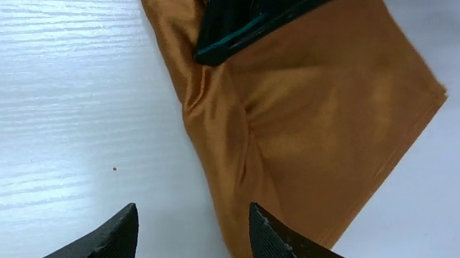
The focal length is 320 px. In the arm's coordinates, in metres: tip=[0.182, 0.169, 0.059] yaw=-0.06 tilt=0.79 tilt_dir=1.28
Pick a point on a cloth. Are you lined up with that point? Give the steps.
Cloth: at (300, 124)
Where the gripper would land if lowered straight down: (175, 193)
Gap right in the image ≈ 0.083 m
Gap up in the image ≈ 0.041 m
Image right, in the arm's axes = (cos(yaw), sin(yaw)) = (cos(-0.06), sin(-0.06)) = (0.998, -0.060)
Image up, in the arm's axes = (-sin(yaw), cos(yaw)) = (0.060, 0.998)
Move = gap right · image right + gap up · image up = 0.083 · (0.998, -0.060) + 0.041 · (0.060, 0.998) = (0.085, 0.036) m
Goal = tip + move = (0.182, 0.169) + (0.085, 0.036) = (0.267, 0.205) m
Length of the move = √(0.085² + 0.036²) = 0.092 m
Lined up (within 0.02 m)? 0.092 ≥ 0.02, so no
